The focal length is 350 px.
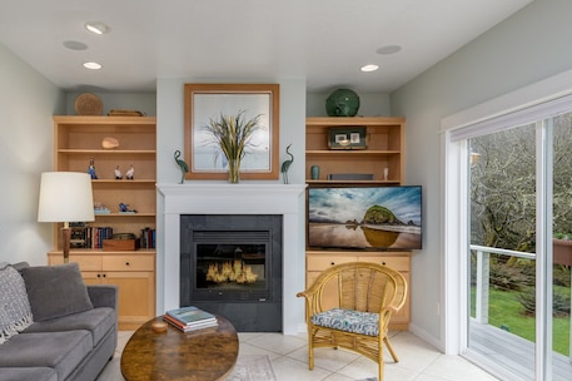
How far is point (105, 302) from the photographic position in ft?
8.62

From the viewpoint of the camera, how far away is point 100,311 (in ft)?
8.02

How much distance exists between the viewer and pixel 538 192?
2529mm

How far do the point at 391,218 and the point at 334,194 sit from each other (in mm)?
601

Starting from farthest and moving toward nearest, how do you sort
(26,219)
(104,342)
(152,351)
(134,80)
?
1. (134,80)
2. (26,219)
3. (104,342)
4. (152,351)

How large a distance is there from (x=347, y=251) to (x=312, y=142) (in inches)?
53.7

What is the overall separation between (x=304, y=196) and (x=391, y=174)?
1106mm

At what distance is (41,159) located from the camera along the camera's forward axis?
10.6 ft

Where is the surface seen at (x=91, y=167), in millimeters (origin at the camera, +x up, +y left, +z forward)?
(254, 2136, 3589)

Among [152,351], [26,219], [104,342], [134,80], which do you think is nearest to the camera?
[152,351]

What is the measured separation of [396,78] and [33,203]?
3.85 meters

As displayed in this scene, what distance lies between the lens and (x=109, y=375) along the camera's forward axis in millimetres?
2394

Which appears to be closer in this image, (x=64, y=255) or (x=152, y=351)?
(x=152, y=351)

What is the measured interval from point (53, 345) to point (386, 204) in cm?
306

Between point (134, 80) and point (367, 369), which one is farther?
point (134, 80)

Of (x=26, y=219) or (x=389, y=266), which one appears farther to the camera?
(x=389, y=266)

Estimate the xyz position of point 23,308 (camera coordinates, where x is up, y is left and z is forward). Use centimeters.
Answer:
(-81, 180, 213)

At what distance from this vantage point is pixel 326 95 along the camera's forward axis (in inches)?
167

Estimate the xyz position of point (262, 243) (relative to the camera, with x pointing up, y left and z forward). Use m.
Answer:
(-0.56, 0.26, 3.56)

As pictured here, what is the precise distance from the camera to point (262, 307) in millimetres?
3472

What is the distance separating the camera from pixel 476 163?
3211 mm

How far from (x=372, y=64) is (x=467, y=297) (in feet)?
7.52

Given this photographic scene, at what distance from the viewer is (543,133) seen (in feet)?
8.25
